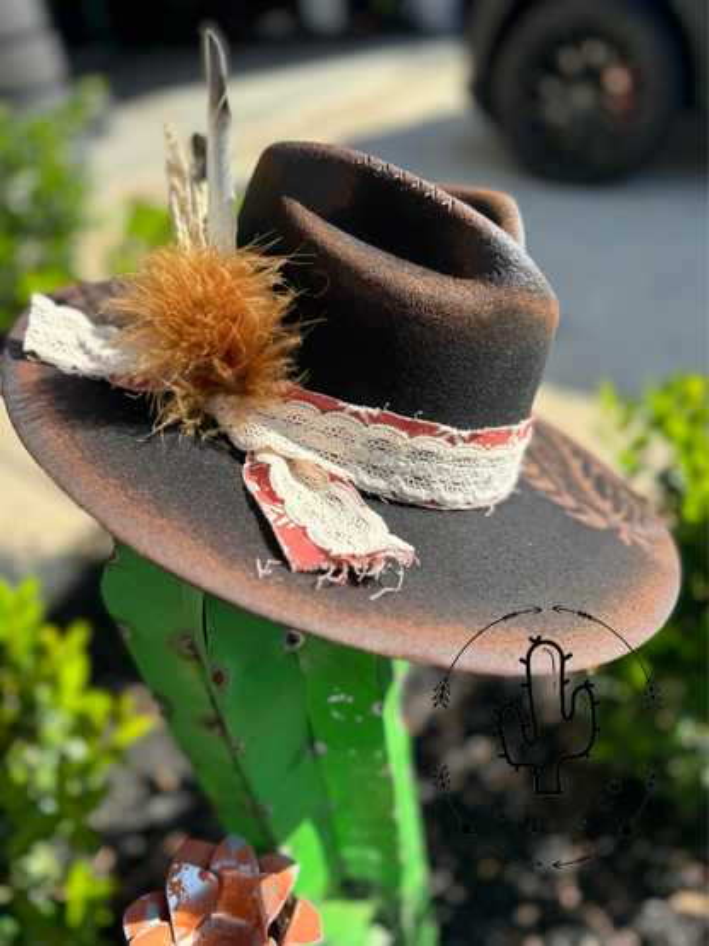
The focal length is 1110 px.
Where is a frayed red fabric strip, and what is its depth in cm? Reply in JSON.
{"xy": [302, 541], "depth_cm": 54.4}
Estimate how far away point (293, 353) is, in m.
0.603
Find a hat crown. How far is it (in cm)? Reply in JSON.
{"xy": [406, 287], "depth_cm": 55.9}
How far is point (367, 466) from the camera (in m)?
0.591
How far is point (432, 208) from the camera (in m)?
0.572
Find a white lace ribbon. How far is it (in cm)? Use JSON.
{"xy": [321, 455], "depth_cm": 59.1}
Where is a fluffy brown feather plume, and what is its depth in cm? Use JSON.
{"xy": [207, 328], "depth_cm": 58.0}
